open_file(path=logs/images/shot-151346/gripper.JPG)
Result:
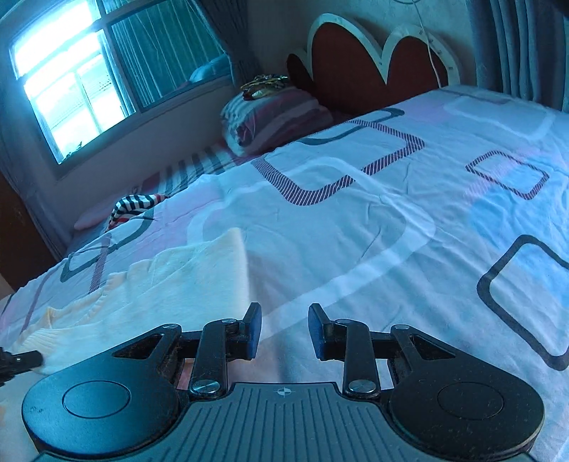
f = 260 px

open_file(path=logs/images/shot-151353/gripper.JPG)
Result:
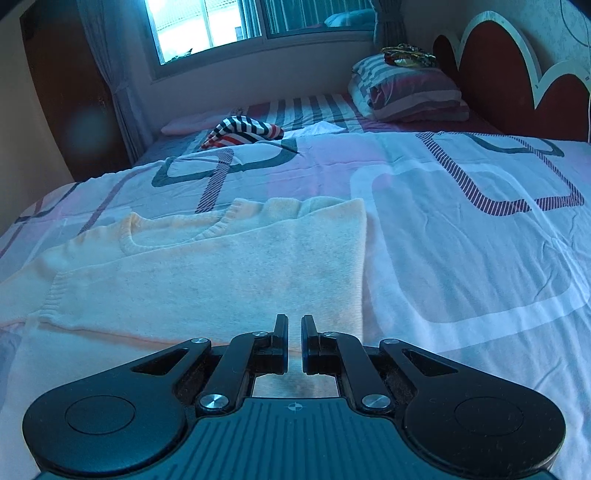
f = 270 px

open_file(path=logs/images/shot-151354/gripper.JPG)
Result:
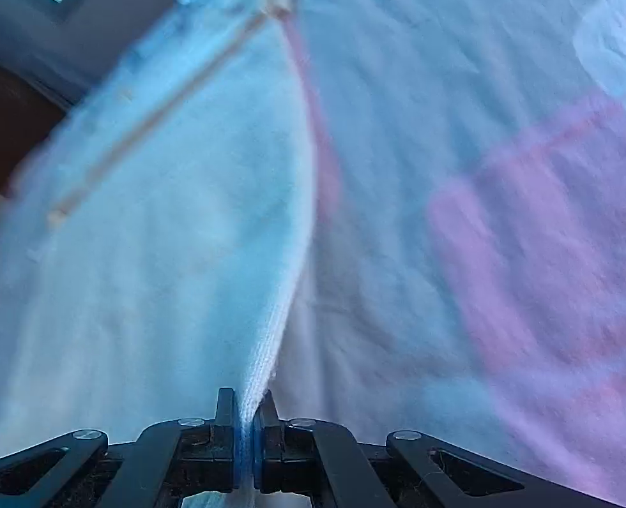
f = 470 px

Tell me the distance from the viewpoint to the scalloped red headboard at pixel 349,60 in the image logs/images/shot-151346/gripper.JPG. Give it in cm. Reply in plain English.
It's 106.9 centimetres away.
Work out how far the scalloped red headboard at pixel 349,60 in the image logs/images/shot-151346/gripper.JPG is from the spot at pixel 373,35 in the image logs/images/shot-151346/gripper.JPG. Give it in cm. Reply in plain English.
21.5 centimetres or so.
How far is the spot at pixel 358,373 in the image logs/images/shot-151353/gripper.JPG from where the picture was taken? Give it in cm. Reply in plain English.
It's about 6.7 centimetres away.
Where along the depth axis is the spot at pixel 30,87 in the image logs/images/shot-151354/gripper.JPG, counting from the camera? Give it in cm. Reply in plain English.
Estimated at 208.4 centimetres.
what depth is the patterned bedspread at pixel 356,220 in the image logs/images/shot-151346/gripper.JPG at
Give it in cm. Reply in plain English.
It's 27.2 centimetres away.
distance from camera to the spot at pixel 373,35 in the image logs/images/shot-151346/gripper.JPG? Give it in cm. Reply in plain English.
That's 87.3 centimetres.
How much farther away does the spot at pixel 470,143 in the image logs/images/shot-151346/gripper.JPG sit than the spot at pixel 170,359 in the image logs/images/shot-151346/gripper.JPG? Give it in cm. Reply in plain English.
About 25.3 centimetres.
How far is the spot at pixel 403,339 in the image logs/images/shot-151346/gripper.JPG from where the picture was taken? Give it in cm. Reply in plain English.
About 7.7 centimetres from the camera.
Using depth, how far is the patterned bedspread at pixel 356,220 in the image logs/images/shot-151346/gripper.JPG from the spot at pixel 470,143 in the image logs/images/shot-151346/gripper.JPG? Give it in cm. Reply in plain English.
They're about 26.4 centimetres apart.
